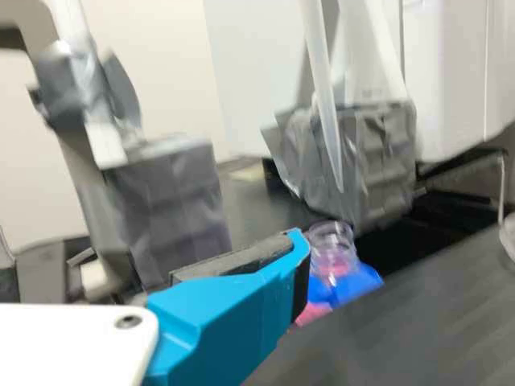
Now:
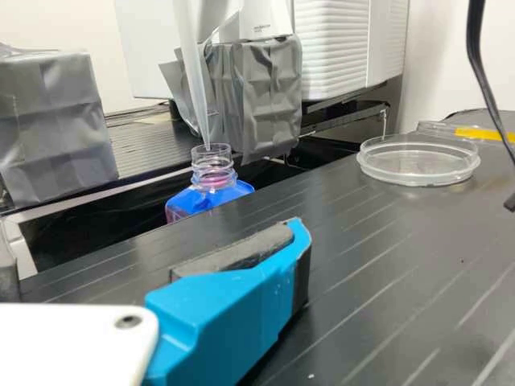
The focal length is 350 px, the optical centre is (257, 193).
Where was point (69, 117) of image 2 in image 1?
[192, 200]
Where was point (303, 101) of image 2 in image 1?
[417, 162]
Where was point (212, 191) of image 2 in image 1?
[332, 278]
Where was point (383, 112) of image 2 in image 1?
[500, 161]
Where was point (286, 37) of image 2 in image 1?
[401, 103]
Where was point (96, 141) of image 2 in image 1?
[214, 221]
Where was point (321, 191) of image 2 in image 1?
[467, 287]
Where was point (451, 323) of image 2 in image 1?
out of view
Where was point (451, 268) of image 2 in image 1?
out of view
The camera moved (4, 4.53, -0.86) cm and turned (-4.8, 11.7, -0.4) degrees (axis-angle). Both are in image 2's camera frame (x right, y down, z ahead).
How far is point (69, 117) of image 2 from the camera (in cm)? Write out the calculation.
Match in image 1: (192, 200)
Lens distortion: small
Corrected for the turn = (192, 200) rotated by (4.8, -11.7, 0.4) degrees = (114, 169)
Disparity in y = 169 - 117 = 52 px
Pixels from centre = 169 - 193 = -24 px
Depth = (focal length * move down - pixels from centre * move ahead) / disparity = (350 * 4.53 - (-24) * (-0.86)) / 52 = (1585.5 - 20.64) / 52 = 1564.86 / 52 = 30.1 cm
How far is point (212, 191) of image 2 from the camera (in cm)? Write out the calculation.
Match in image 1: (332, 278)
Lens distortion: small
Corrected for the turn = (332, 278) rotated by (4.8, -11.7, 0.4) degrees = (258, 246)
Disparity in y = 246 - 191 = 55 px
Pixels from centre = 246 - 193 = 53 px
Depth = (focal length * move down - pixels from centre * move ahead) / disparity = (350 * 4.53 - 53 * (-0.86)) / 55 = (1585.5 - (-45.58)) / 55 = 1631.08 / 55 = 29.7 cm
